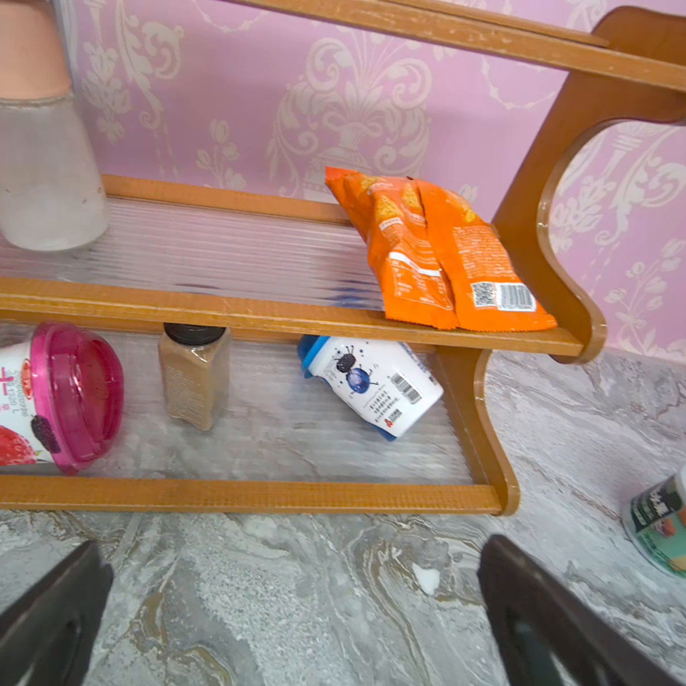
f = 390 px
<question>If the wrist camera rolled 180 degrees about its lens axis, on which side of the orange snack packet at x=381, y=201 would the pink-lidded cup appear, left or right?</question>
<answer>Right.</answer>
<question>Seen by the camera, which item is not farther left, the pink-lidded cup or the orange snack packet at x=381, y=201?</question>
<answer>The orange snack packet.</answer>
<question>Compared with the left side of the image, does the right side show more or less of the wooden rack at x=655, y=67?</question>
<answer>More.</answer>
